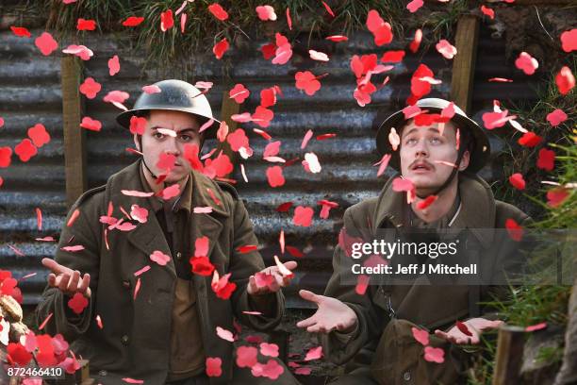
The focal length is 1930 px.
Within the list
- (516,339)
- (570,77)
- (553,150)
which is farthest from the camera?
(553,150)

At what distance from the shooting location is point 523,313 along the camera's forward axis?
8.29 m

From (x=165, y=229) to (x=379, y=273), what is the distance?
1.22m

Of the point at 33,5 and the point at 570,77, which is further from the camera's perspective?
the point at 33,5

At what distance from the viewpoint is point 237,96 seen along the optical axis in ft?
45.3

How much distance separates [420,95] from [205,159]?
62.5 inches

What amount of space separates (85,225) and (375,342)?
1.74 meters

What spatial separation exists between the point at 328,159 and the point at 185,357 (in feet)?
12.7

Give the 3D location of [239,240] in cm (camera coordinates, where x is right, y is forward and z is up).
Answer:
(-29, 1130, -28)

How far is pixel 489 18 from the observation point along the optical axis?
45.2 ft

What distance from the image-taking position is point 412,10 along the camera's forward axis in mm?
13891

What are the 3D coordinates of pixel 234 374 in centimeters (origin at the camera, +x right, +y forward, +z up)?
(-31, 1092, -103)

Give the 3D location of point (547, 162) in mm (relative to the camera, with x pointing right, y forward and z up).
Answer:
(1600, 11945, 184)

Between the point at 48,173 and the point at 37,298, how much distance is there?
3.15 ft

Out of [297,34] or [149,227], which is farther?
[297,34]

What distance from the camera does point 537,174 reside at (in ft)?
44.1

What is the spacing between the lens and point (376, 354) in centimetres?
1040

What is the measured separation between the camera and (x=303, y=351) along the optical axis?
44.9 ft

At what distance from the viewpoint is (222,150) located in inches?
558

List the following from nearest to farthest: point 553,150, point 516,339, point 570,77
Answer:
point 516,339 < point 570,77 < point 553,150

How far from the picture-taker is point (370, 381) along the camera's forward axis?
10445 mm

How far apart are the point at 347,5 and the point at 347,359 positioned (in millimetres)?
4314
